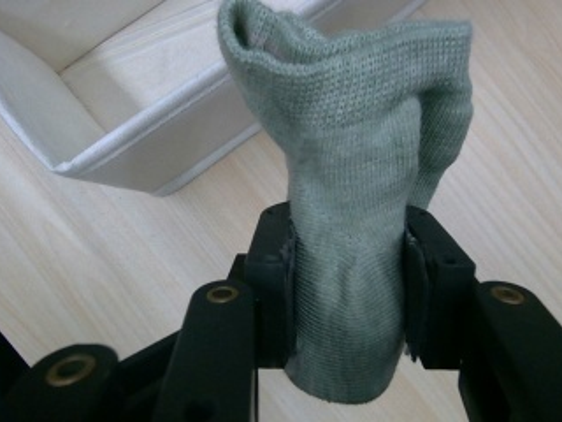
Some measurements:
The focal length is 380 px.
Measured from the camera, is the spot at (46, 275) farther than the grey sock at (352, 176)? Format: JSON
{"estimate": true}
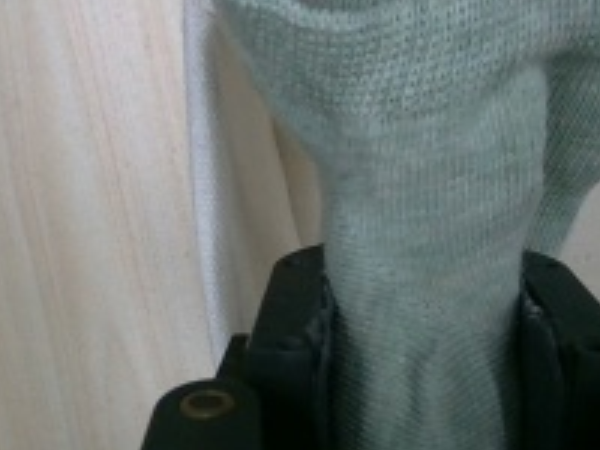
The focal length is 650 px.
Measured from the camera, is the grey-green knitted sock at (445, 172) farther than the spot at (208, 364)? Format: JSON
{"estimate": false}
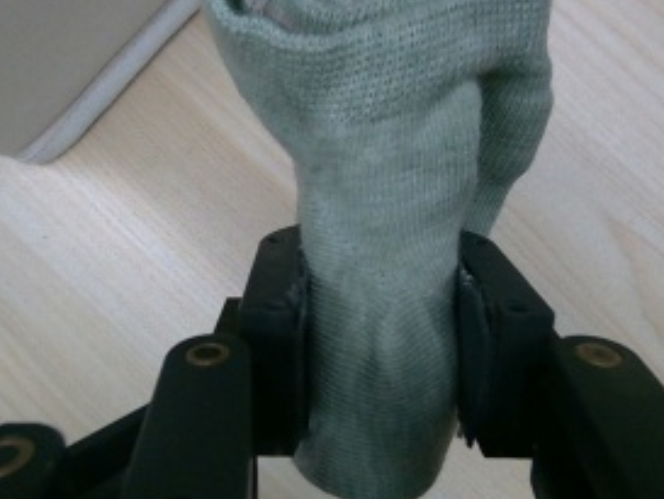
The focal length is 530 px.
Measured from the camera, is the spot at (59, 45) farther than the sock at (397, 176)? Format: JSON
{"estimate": true}
